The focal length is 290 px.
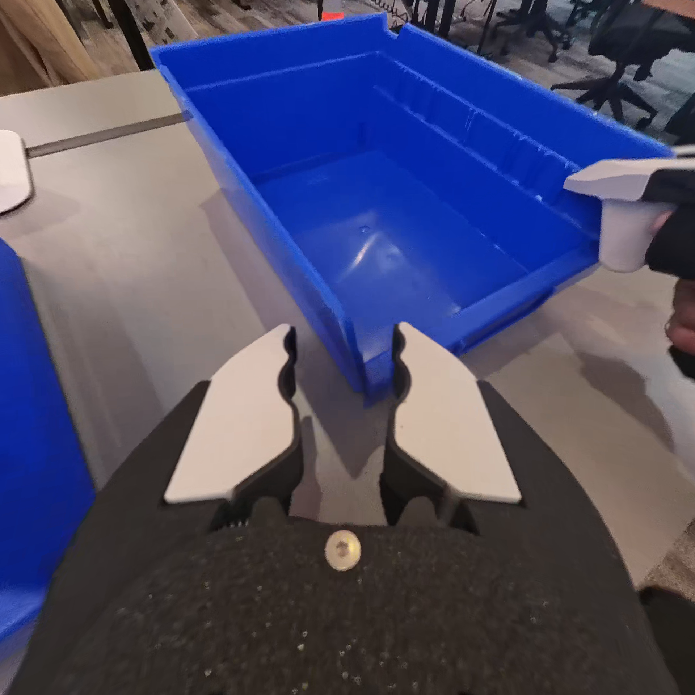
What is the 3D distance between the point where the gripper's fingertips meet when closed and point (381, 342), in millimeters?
75

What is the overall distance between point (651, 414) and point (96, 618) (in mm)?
278

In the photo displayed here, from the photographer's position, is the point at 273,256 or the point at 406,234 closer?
the point at 273,256

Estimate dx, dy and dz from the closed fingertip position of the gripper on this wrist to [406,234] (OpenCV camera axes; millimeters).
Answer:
(56, -95, 127)

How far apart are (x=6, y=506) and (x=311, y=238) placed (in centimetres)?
24.3

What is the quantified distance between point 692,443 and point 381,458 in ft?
0.641

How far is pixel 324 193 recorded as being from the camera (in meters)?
0.299

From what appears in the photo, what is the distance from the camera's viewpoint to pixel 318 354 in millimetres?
208

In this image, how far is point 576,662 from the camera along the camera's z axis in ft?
0.125

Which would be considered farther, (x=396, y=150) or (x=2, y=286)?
(x=396, y=150)

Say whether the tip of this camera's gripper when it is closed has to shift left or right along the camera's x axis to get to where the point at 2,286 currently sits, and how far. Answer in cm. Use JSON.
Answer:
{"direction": "left", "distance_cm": 22.6}

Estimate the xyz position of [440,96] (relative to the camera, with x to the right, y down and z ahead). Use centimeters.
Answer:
(8.0, -21.6, 25.1)

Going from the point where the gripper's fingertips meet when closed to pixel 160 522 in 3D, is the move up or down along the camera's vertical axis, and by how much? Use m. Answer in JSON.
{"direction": "down", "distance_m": 0.043}

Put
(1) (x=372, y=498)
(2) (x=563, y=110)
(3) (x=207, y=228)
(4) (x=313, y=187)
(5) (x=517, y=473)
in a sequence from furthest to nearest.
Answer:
(4) (x=313, y=187) > (3) (x=207, y=228) > (2) (x=563, y=110) > (1) (x=372, y=498) > (5) (x=517, y=473)

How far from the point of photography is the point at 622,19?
146.5cm

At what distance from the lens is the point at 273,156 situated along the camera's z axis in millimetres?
307

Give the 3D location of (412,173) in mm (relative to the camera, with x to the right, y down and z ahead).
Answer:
(69, -186, 312)

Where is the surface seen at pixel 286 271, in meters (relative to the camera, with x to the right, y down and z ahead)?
(-0.035, -0.044, 0.169)

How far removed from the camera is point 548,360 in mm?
210

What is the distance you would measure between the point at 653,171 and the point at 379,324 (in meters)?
0.164

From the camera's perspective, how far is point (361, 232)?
0.887 feet

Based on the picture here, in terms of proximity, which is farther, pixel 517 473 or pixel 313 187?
pixel 313 187

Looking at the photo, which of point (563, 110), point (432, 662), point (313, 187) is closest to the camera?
point (432, 662)

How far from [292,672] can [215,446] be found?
45 millimetres

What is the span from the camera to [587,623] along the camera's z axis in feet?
0.144

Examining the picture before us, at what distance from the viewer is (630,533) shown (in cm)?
15.7

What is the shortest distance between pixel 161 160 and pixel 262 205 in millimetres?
294
